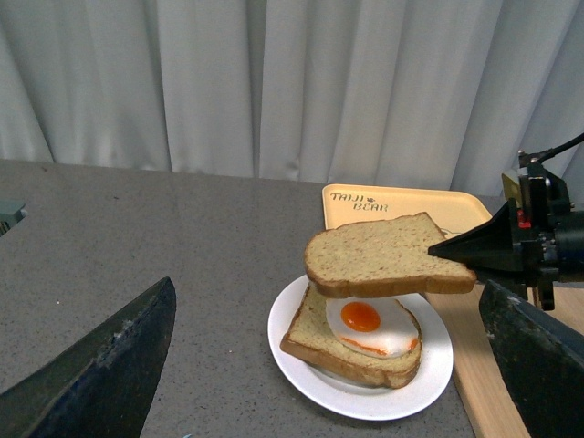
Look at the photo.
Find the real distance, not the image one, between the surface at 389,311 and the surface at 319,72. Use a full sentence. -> The actual distance between the surface at 389,311 and the surface at 319,72 is close to 17.4 inches.
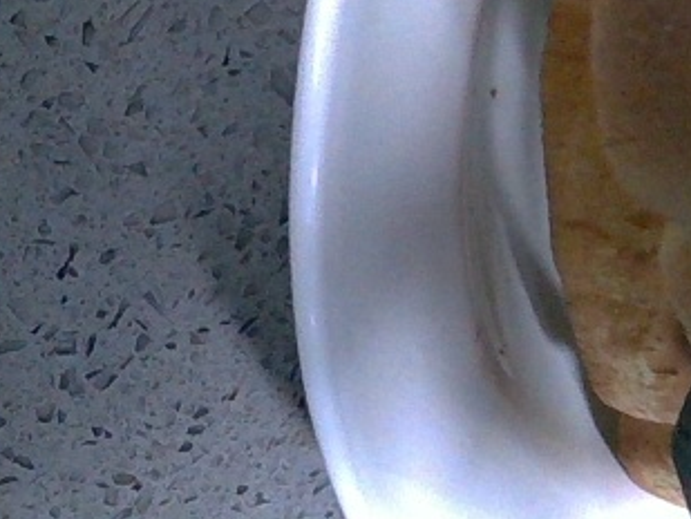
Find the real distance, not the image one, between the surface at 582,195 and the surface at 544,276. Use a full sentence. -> The actual distance between the surface at 582,195 and the surface at 544,276 is close to 0.9 inches.
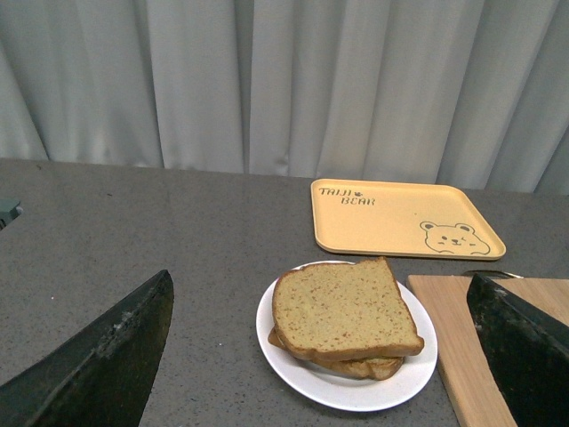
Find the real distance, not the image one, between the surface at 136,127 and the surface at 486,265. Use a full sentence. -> The actual distance between the surface at 136,127 and the surface at 486,265 is close to 27.5 inches.
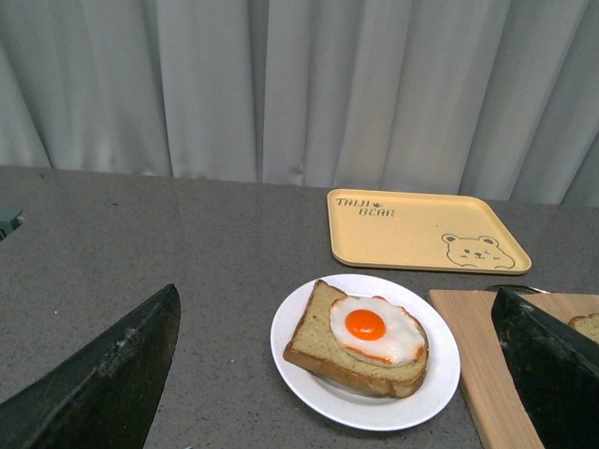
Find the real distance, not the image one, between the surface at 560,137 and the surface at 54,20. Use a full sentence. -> The actual distance between the surface at 560,137 and the surface at 54,20 is close to 36.4 inches.
